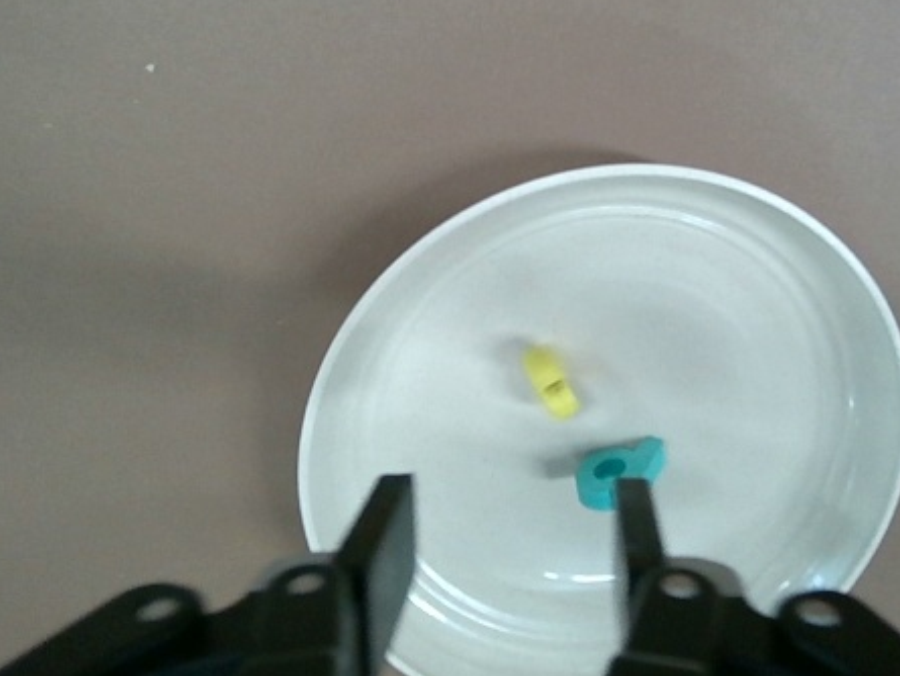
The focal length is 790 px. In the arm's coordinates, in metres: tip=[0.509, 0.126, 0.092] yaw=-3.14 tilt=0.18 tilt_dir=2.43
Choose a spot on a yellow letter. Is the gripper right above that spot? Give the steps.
Yellow letter: at (551, 379)
Spot straight below the gripper: (492, 355)
Error right in the picture ≈ 0.018 m
Error up in the picture ≈ -0.009 m
Picture right, in the arm's axes = (cos(yaw), sin(yaw)) = (cos(-3.14), sin(-3.14)) = (-1.000, -0.002)
Picture up, in the arm's axes = (-sin(yaw), cos(yaw)) = (0.002, -1.000)
Move = error right * picture right + error up * picture up = 0.018 * (-1.000, -0.002) + (-0.009) * (0.002, -1.000) = (-0.018, 0.009) m
Goal = tip + move = (0.509, 0.126) + (-0.018, 0.009) = (0.491, 0.135) m
Length of the move = sqrt((-0.018)^2 + 0.009^2) = 0.02012 m
Lined up (within 0.02 m)? 0.02012 >= 0.02, so no
